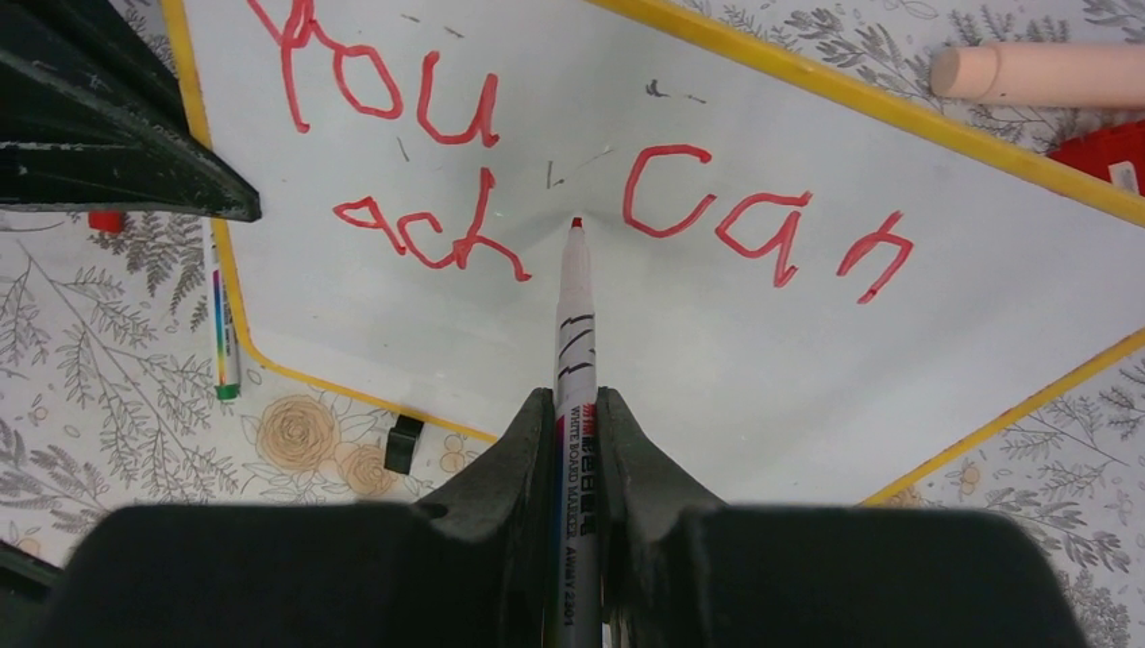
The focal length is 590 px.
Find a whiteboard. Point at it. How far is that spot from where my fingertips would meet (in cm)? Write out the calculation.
Where the fingertips would meet: pixel (574, 402), depth ≈ 14.9 cm
Whiteboard: pixel (801, 390), depth ≈ 22.4 cm
Ahead = object depth - fingertip depth = 22.4 - 14.9 = 7.5 cm
Right of the fingertips ≈ 8.7 cm
Down from the fingertips ≈ 0.5 cm
Straight-line distance = √(ahead² + right² + down²) = √(7.5² + 8.7² + 0.5²) = 11.5 cm
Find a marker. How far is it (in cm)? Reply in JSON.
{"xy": [574, 597], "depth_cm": 9.7}
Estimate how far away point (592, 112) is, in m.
0.158
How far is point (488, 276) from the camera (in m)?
0.207
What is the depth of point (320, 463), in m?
0.300
